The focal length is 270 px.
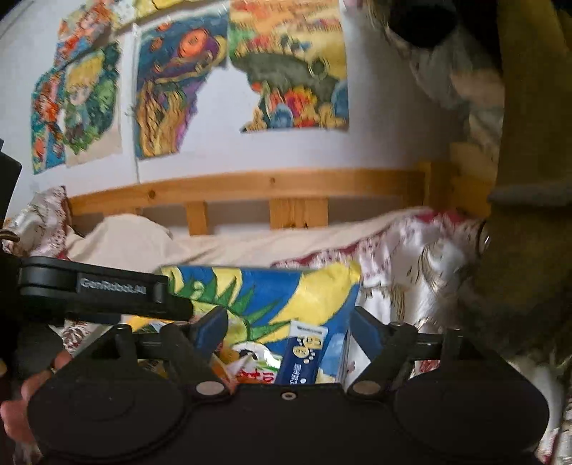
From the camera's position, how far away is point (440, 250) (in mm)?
263

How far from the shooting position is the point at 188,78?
1.646 feet

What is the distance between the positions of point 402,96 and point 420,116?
0.192ft

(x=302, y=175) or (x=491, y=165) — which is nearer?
(x=491, y=165)

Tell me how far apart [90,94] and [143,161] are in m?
0.307

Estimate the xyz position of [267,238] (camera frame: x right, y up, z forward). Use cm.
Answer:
(-3.8, 1.7, 48.2)

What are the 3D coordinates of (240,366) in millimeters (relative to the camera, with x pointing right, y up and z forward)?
(-47, -114, 238)

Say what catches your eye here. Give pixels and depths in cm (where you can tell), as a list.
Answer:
- wall (223, 113): 53.1 cm
- board (321, 290): 35.7 cm
- dark blue stick pack (302, 361): 24.1 cm
- dark post (526, 214)

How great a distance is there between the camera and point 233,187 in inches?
20.60

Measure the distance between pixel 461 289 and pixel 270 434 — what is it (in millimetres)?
201

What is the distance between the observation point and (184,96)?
0.518 meters

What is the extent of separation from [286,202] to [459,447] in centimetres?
51.1

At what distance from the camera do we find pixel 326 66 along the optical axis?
474mm

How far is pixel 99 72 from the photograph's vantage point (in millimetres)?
487

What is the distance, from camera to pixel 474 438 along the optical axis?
1.29 inches

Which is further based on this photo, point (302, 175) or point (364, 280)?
point (302, 175)

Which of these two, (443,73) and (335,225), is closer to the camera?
(443,73)

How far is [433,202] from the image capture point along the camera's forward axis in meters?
0.469
